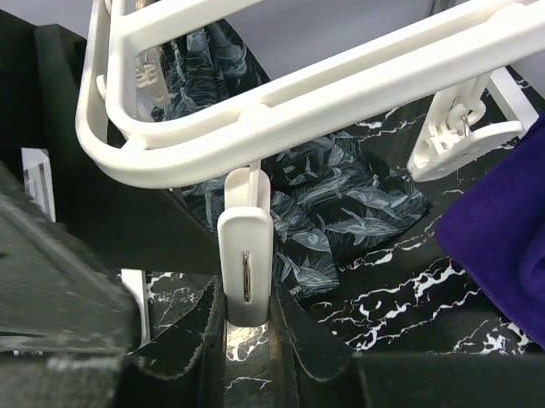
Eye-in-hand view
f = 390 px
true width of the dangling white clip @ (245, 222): 0.015 m
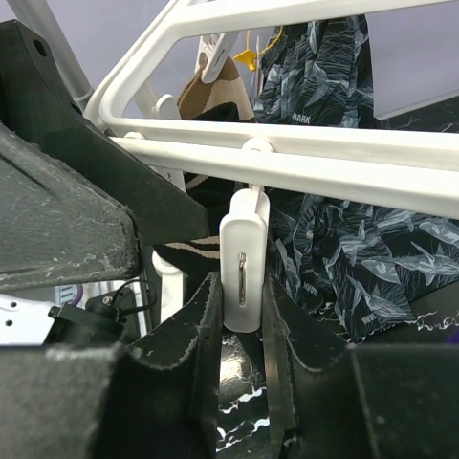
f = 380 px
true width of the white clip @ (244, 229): 0.015 m
